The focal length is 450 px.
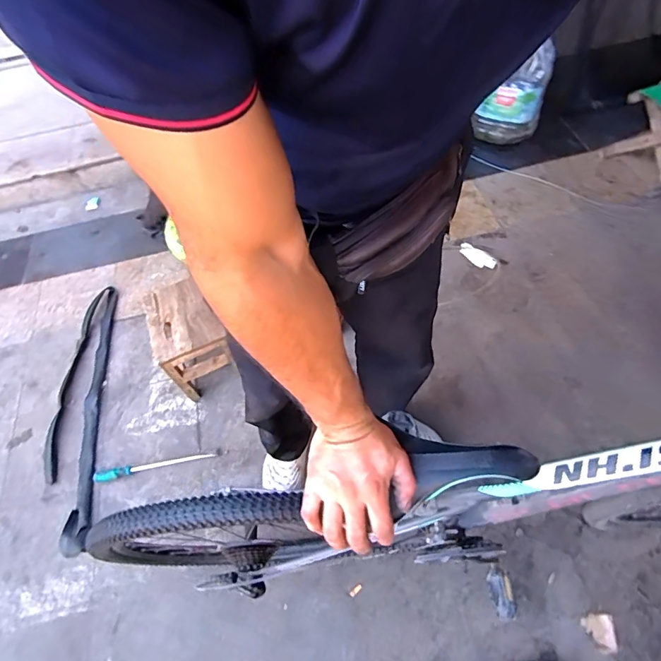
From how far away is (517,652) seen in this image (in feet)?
3.305

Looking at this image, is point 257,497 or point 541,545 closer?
point 257,497

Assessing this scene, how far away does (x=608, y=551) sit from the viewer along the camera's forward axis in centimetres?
110.6

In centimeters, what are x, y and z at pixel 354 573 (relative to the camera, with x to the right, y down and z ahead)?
(5.9, 60.8, 112.2)

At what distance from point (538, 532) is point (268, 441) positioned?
0.744 meters

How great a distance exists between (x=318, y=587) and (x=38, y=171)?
2070 mm

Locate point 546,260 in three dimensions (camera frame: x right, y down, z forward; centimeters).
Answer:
(77.0, -24.7, 159.1)

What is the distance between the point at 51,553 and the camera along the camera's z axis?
122.5 centimetres

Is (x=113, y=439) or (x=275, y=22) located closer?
(x=275, y=22)

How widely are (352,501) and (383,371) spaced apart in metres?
0.485

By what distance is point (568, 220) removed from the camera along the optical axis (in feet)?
5.601

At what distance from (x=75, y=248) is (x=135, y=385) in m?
0.811

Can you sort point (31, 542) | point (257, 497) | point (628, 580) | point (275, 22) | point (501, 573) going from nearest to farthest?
point (275, 22) < point (257, 497) < point (501, 573) < point (628, 580) < point (31, 542)

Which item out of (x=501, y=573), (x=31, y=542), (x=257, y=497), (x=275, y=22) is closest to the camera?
(x=275, y=22)

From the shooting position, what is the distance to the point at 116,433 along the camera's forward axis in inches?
54.84

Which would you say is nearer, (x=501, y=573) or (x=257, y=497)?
(x=257, y=497)

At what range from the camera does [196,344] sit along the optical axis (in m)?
1.263

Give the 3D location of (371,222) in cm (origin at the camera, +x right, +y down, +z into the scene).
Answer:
(4.7, -12.6, 51.8)

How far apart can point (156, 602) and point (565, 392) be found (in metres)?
1.268

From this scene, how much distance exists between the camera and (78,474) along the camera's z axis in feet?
4.372

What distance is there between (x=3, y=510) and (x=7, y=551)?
0.117 meters

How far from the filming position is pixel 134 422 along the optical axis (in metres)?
1.409

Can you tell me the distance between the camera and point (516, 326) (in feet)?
4.881
